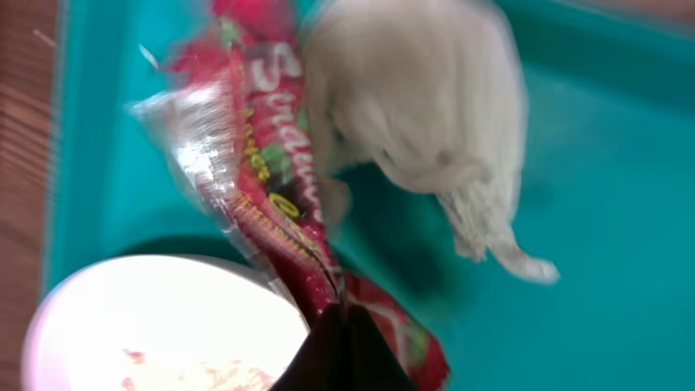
What depth would a depth sensor at the camera report for the surface at <609, 221>? Tell me briefly. Around 11.4 cm.
Which one is more distant from the lens: the surface at <80, 75> or the surface at <364, 59>? Answer in a sentence. That's the surface at <80, 75>.
Is it the surface at <613, 93> or the surface at <548, 329> that's farther from the camera? Answer in a sentence. The surface at <548, 329> lies farther out.
Length of the straight line joining the surface at <364, 59> and the surface at <144, 113>? Tell me briefly. ~10.1 cm
What's the distance to the surface at <102, 116> from the camera position? Tell me briefly. About 14.3 cm from the camera.
Give the depth of the surface at <144, 113> relative to the camera. Answer in a sentence. It's 14.4 cm away.
